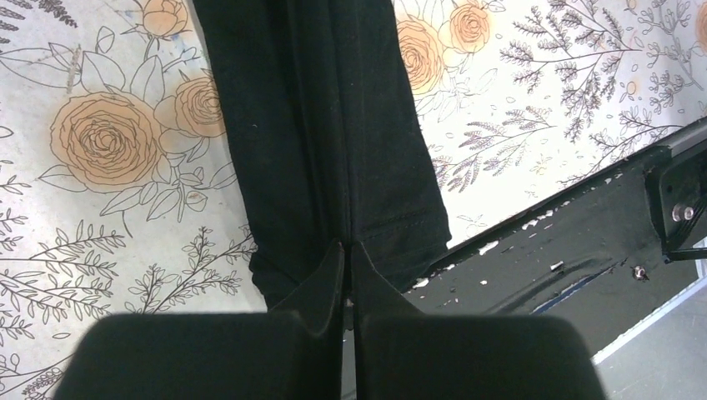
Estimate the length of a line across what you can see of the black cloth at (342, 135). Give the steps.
Physical size: about 9.6 cm
Endpoints: (232, 158), (417, 120)
Size in the image = sqrt((417 - 232)^2 + (158 - 120)^2) = 189 px
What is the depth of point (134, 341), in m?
0.033
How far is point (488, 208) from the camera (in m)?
0.216
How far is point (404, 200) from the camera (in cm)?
19.1
